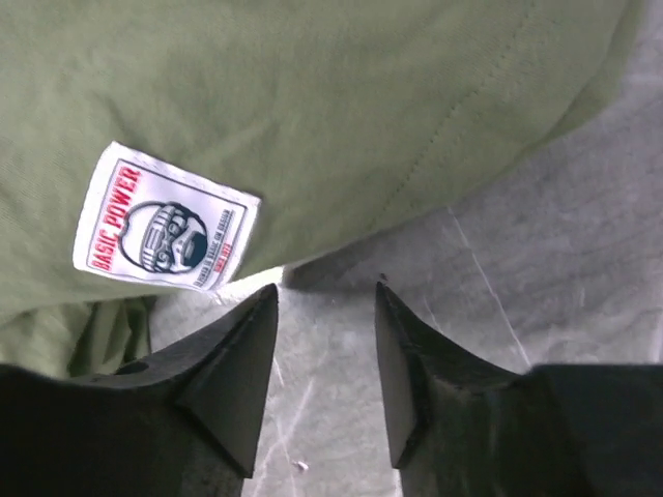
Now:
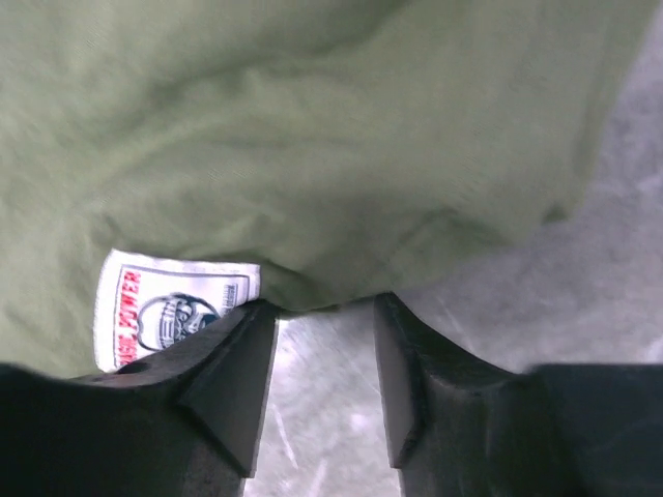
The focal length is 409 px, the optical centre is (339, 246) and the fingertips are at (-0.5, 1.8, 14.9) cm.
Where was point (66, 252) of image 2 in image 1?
[63, 131]
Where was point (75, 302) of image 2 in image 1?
[64, 185]
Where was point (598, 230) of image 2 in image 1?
[638, 133]
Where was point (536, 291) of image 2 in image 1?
[557, 204]
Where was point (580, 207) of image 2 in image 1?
[621, 105]
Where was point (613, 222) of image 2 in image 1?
[658, 124]
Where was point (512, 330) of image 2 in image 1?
[525, 247]
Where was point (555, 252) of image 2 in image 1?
[585, 158]
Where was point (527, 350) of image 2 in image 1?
[540, 271]
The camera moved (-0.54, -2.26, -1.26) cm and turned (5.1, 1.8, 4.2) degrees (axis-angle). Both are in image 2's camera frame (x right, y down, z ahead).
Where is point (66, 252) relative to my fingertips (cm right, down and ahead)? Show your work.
Same point in image 1: (63, 131)
Lens distortion: small
With the camera's turn undone = (63, 131) rotated by (-5.1, -1.8, -4.2) degrees = (43, 188)
Shift in y = 188 - 252 = -64 px
Pixels from centre = 188 - 246 = -58 px
Depth = (focal length * move down - pixels from centre * move ahead) / shift = (409 * (-2.26) - (-58) * (-1.26)) / (-64) = (-924.34 - 73.08) / (-64) = -997.42 / (-64) = 15.6 cm
Right of the camera ≈ -10.6 cm
Down from the camera ≈ 0.2 cm
Offset = (right, down, depth) - fingertips = (-10.6, 0.2, 15.6) - (-0.5, 1.8, 14.9) = (-10.1, -1.6, 0.7) cm
Between the fingers? no
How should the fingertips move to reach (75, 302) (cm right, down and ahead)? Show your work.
Same point in image 1: (64, 185)
Lens distortion: small
With the camera's turn undone = (64, 185) rotated by (-5.1, -1.8, -4.2) degrees = (45, 242)
Shift in y = 242 - 302 = -60 px
Pixels from centre = 242 - 246 = -4 px
Depth = (focal length * move down - pixels from centre * move ahead) / shift = (409 * (-2.26) - (-4) * (-1.26)) / (-60) = (-924.34 - 5.04) / (-60) = -929.38 / (-60) = 15.5 cm
Right of the camera ≈ -10.2 cm
Down from the camera ≈ 2.2 cm
Offset = (right, down, depth) - fingertips = (-10.2, 2.2, 15.5) - (-0.5, 1.8, 14.9) = (-9.7, 0.4, 0.6) cm
Between the fingers? no
